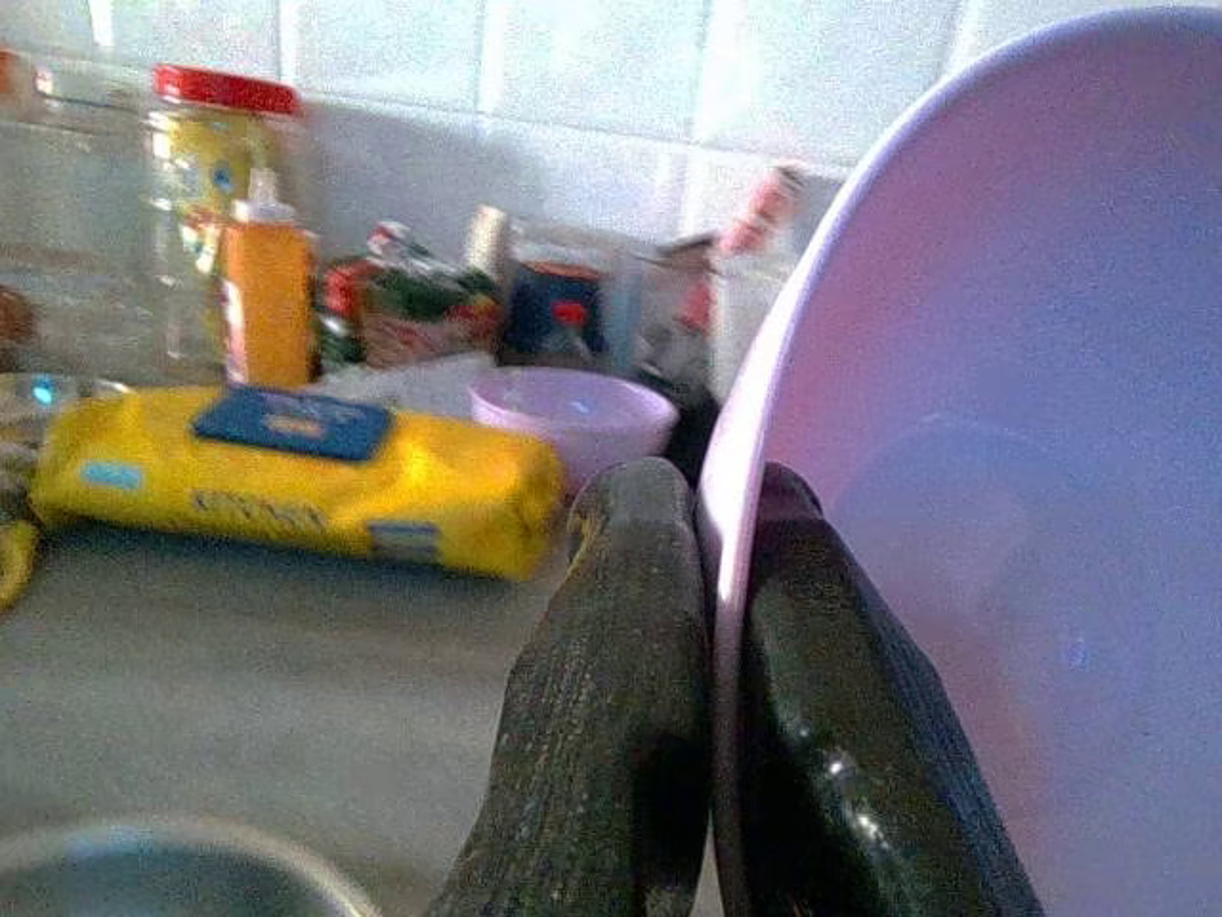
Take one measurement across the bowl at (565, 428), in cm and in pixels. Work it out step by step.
True size ~ 12.5 cm
Opposite edges: (471, 408), (661, 450)
Size in pixels = sqrt((661 - 471)**2 + (450 - 408)**2) = 195 px
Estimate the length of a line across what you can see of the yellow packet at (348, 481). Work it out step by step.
True size ~ 24.1 cm
Opposite edges: (44, 446), (558, 506)
Size in pixels = sqrt((558 - 44)**2 + (506 - 446)**2) = 517 px
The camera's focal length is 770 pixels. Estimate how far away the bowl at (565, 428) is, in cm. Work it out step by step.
Distance = focal length * true size / size in pixels = 770 * 12.5 / 195 = 49.4 cm
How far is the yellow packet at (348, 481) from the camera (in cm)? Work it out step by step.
Distance = focal length * true size / size in pixels = 770 * 24.1 / 517 = 35.9 cm
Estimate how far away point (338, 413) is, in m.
0.41
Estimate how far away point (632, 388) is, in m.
0.56
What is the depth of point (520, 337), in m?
0.59
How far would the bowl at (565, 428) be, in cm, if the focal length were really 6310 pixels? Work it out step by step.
Distance = focal length * true size / size in pixels = 6310 * 12.5 / 195 = 404.5 cm
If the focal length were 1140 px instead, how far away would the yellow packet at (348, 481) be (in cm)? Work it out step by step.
Distance = focal length * true size / size in pixels = 1140 * 24.1 / 517 = 53.1 cm
